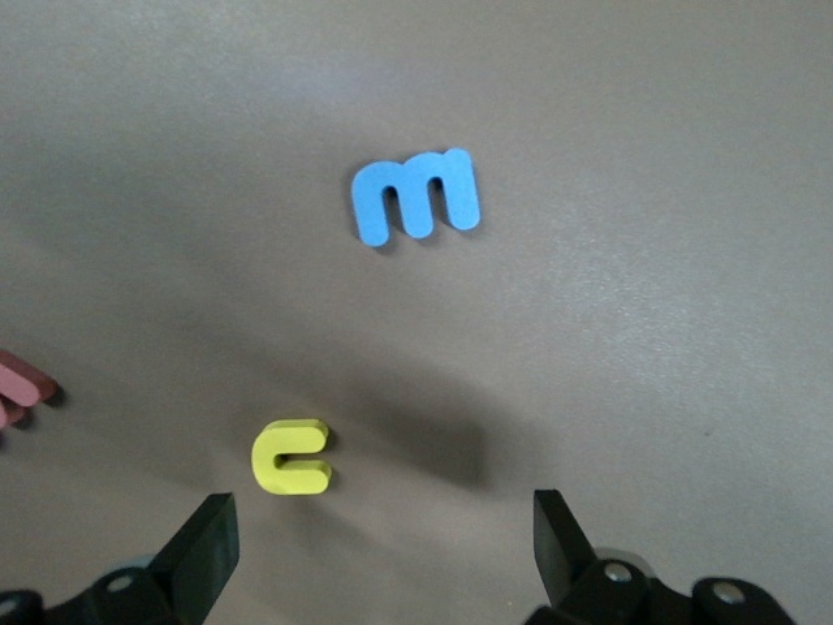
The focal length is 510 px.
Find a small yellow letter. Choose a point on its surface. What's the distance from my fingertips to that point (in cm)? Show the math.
Where the fingertips would meet: at (386, 498), depth ~ 16.4 cm
Small yellow letter: at (266, 460), depth ~ 16.3 cm
Forward = object depth - fingertip depth = 16.3 - 16.4 = -0.1 cm
Right of the fingertips ~ -3.9 cm
Down from the fingertips ~ -1.3 cm
Straight-line distance = sqrt(forward**2 + right**2 + down**2) = sqrt((-0.1)**2 + (-3.9)**2 + (-1.3)**2) = 4.1 cm
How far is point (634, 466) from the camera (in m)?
0.171
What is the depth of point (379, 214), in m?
0.150
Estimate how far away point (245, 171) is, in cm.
15.5
